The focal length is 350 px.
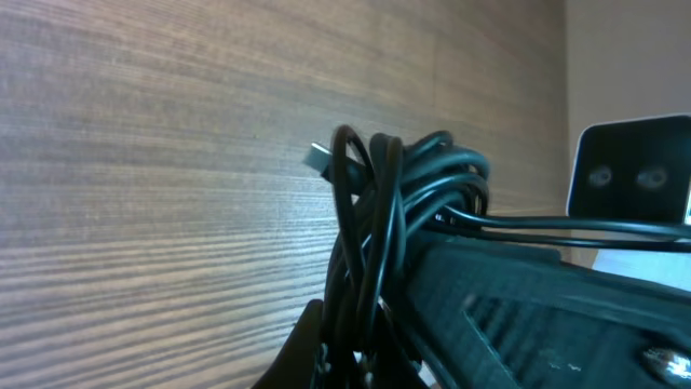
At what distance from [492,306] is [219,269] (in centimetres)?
21.6

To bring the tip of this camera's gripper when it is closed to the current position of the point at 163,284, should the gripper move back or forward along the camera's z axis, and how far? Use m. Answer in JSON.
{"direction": "forward", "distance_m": 0.135}

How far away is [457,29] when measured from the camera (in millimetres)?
464

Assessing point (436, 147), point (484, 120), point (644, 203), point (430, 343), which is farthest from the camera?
point (484, 120)

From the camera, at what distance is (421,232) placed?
0.337 feet

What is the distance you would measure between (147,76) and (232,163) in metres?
0.079

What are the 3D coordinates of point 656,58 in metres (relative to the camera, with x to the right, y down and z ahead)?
(0.574, -0.253, 0.640)

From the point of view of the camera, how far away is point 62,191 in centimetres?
19.7

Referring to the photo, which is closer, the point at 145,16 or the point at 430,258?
the point at 430,258

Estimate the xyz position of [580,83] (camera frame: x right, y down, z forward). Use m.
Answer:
(0.491, -0.235, 0.727)

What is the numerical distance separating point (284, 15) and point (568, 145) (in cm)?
68.4

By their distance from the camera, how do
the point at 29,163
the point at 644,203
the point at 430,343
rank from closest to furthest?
the point at 430,343
the point at 644,203
the point at 29,163

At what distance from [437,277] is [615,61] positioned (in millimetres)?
841

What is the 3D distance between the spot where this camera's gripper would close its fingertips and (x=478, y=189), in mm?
59

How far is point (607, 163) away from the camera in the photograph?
0.138 metres

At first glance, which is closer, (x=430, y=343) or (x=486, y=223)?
(x=430, y=343)

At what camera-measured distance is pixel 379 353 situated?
0.215 feet

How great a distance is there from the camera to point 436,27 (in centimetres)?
43.3

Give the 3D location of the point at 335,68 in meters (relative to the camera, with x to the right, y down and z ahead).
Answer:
(-0.010, -0.119, 0.328)

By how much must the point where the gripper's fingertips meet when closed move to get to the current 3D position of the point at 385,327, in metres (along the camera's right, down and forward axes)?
(0.010, -0.005, -0.019)

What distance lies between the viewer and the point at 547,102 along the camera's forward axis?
26.10 inches

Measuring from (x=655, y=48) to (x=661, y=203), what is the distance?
75.1 cm

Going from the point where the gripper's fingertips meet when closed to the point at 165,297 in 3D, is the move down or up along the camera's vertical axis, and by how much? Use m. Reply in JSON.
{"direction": "down", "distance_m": 0.034}

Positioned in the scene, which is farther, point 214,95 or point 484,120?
point 484,120

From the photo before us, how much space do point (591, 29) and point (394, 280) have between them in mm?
886

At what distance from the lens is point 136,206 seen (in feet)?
0.726

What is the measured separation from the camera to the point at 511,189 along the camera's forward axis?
1.826 feet
